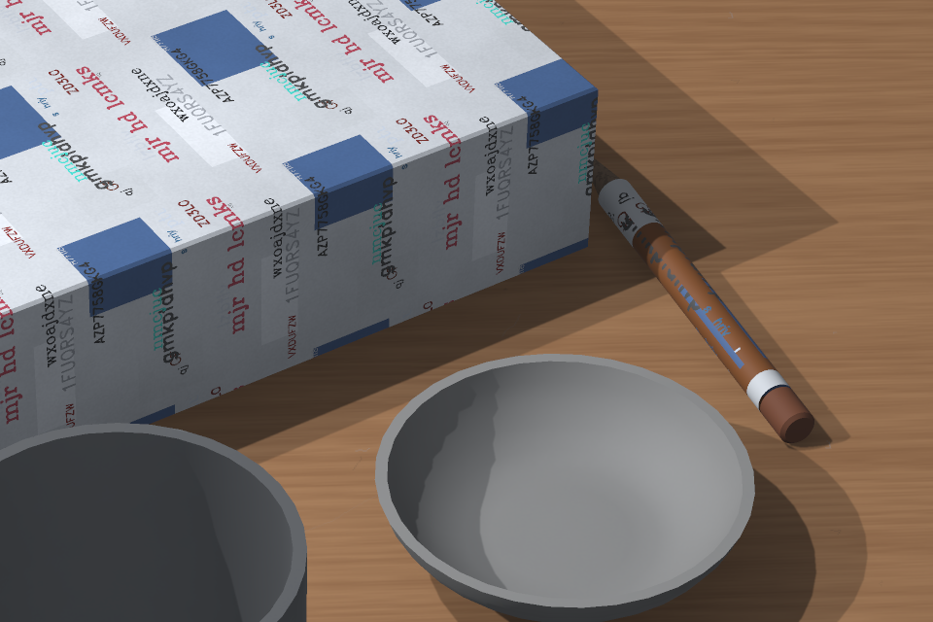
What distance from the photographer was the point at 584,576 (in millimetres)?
952

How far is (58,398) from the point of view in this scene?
3.185 ft

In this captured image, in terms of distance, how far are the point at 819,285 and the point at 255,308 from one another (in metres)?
0.16

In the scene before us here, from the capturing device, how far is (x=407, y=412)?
96.8 cm

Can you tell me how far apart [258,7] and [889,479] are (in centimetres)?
21.4

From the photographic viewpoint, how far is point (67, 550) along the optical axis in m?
0.86

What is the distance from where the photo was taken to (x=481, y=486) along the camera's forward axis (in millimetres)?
976

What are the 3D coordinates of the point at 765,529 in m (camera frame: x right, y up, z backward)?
(0.075, -0.055, -0.973)

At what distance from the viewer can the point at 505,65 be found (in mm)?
1030

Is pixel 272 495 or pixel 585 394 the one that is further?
pixel 585 394

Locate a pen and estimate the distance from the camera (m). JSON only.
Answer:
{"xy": [703, 307], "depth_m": 1.026}

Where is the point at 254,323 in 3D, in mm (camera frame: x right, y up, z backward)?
(-55, -3, -997)

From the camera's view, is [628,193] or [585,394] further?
[628,193]

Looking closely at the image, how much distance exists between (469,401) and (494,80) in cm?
9.5

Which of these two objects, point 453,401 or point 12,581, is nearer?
point 12,581

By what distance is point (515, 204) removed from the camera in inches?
40.58

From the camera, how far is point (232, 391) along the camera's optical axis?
1.01 meters

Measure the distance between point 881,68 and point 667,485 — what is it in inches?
8.05
